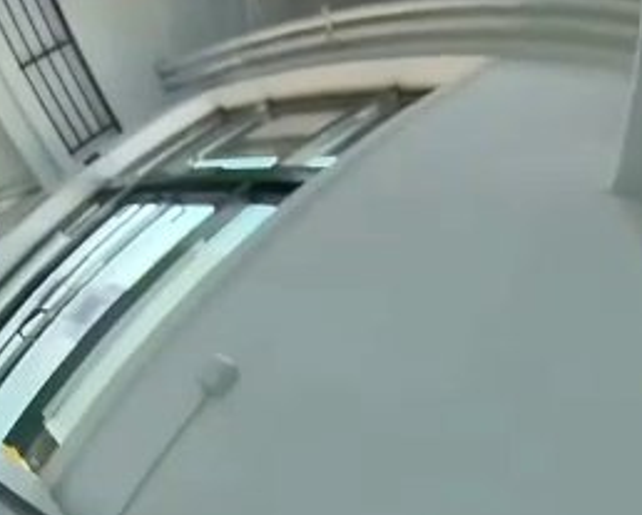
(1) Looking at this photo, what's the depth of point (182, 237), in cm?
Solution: 255.8 centimeters
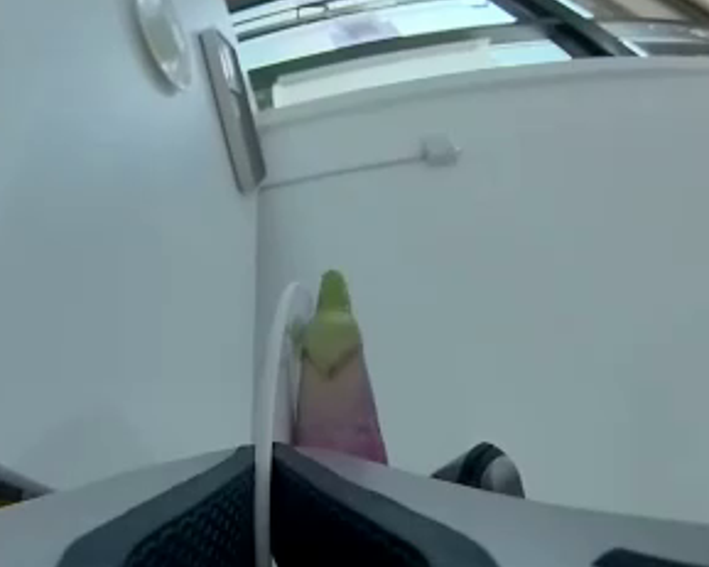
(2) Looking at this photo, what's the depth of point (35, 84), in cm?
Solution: 16.7 centimeters
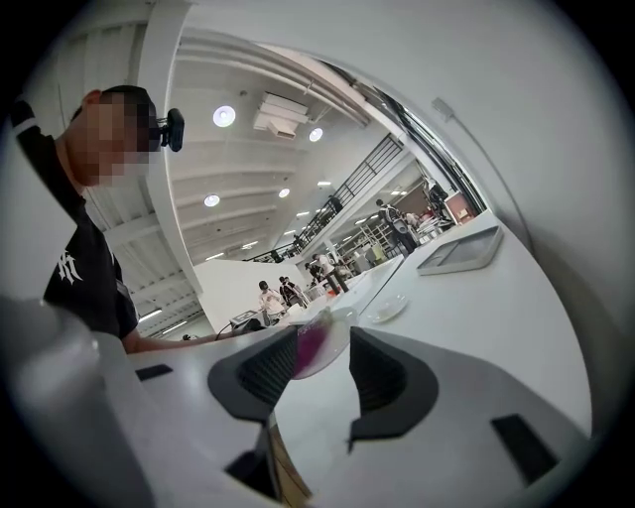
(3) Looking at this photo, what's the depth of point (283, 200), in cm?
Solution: 634.7 centimeters
